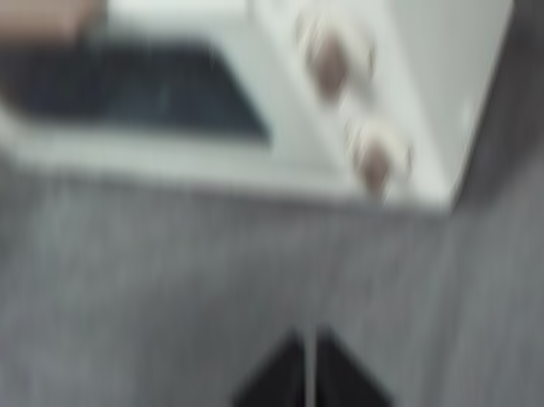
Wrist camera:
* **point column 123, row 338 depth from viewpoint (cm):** 44.0
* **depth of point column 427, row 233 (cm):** 40.0
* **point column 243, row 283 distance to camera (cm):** 43.0
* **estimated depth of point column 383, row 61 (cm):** 29.0
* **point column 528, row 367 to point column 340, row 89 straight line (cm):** 17.1
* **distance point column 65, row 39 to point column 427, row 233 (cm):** 22.8
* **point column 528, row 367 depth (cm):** 33.4
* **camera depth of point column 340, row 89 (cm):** 29.5
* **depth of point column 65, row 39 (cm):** 31.7
